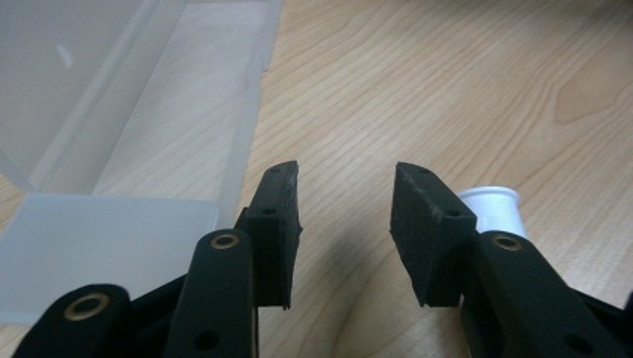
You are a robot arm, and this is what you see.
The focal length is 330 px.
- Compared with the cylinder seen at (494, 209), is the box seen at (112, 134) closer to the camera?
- No.
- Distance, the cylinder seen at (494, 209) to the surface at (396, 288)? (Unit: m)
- 0.043 meters.
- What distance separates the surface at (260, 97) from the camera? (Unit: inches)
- 6.7 inches.
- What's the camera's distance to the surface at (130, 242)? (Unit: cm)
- 13.2 centimeters.
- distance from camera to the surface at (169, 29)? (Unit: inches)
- 8.1 inches.
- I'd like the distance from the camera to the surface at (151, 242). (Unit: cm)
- 13.1 centimeters.
